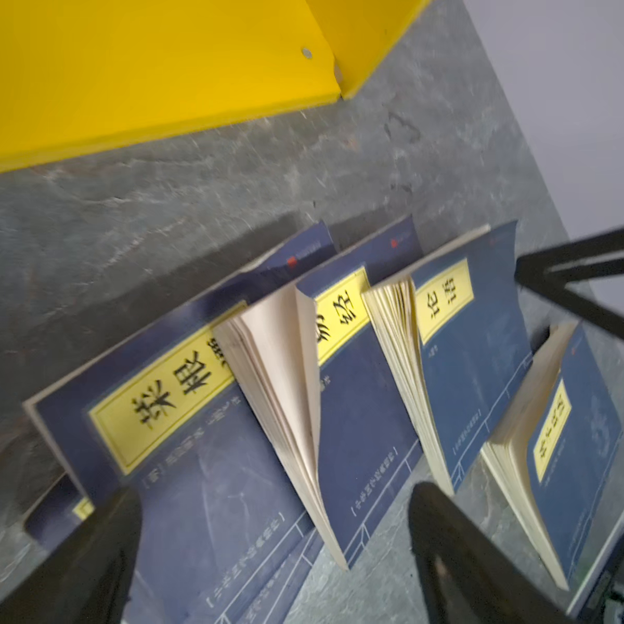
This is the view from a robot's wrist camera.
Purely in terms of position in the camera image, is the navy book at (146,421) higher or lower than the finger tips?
higher
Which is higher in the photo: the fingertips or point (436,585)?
the fingertips
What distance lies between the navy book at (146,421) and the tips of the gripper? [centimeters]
8.1
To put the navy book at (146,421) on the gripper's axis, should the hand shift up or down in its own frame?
down
